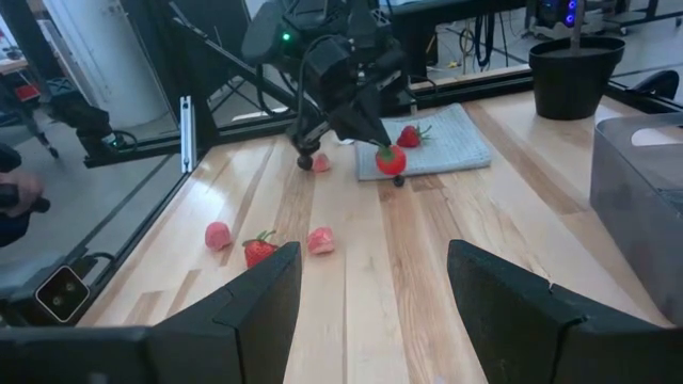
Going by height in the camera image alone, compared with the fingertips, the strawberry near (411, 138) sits higher.
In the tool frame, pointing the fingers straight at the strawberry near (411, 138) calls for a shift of 3.6 inches to the right and 1.9 inches down.
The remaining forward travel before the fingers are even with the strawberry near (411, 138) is 16.4 inches.
